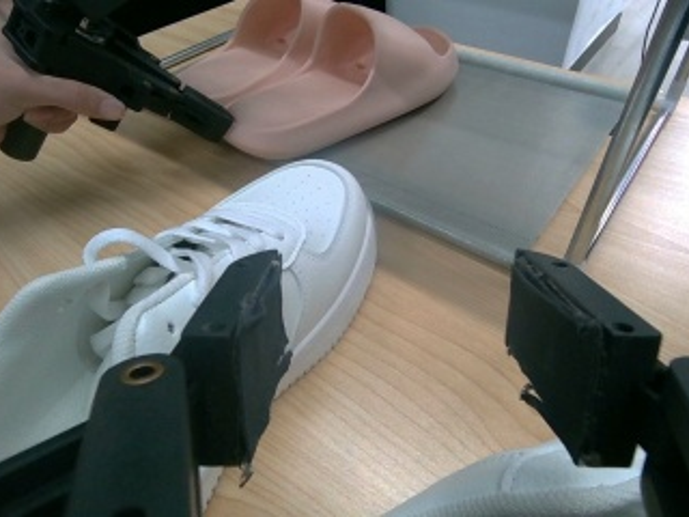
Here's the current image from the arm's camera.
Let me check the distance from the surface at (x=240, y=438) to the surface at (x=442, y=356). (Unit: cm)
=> Roughly 18.8 centimeters.
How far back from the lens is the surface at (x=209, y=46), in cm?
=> Roughly 55.9 centimeters.
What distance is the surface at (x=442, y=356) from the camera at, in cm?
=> Roughly 25.0 centimeters.
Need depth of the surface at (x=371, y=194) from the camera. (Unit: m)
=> Roughly 0.343 meters.
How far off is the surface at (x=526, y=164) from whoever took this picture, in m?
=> Roughly 0.360 meters.
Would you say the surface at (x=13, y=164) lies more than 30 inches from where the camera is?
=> No.
